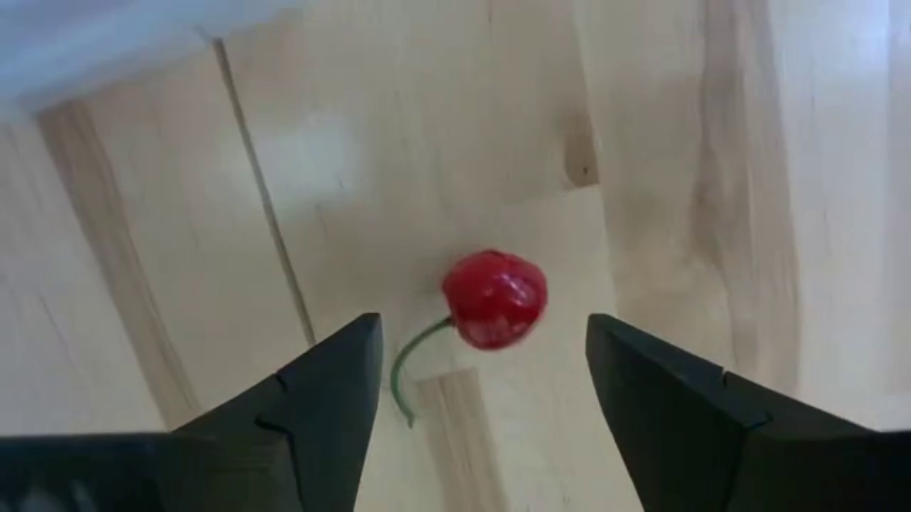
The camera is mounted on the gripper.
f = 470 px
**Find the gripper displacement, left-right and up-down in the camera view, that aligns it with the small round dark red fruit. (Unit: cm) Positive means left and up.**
0.0, 0.8

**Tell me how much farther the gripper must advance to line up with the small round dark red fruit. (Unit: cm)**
1.0

